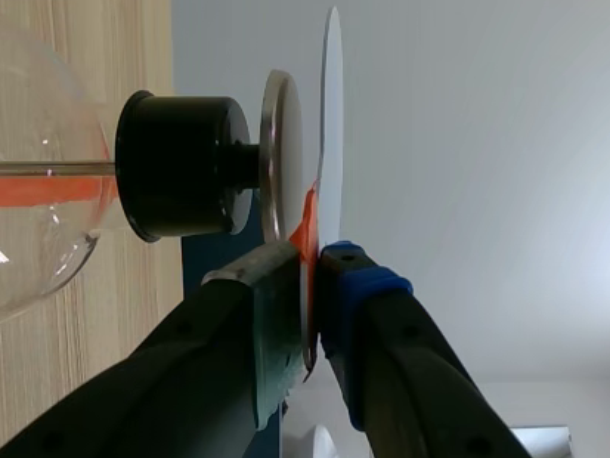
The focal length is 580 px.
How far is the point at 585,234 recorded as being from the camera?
5.164 ft

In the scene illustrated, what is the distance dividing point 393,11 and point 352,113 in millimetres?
261

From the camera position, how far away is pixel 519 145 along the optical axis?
1.297m

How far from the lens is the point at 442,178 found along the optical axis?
1.411m

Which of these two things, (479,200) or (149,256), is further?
(479,200)

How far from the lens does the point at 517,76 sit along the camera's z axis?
1.131m

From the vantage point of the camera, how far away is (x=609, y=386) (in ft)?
8.131

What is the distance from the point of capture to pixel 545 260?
170.0cm

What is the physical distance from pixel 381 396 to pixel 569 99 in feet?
4.085

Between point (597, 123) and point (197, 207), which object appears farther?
point (597, 123)

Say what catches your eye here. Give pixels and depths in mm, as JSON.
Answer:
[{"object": "black stopper", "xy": [180, 164], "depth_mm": 145}, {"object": "round metal plate", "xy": [275, 149], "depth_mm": 144}]

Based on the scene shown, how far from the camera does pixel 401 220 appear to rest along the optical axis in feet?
5.149

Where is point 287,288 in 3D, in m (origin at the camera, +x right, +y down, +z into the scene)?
(-0.003, 0.012, 0.116)

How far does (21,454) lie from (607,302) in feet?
7.027

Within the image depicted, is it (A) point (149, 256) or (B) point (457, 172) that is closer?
(A) point (149, 256)

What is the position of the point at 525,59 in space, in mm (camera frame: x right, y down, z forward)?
(428, -330, 1095)

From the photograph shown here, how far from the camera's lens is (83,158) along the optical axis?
0.149 metres

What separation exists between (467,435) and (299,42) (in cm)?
109.1
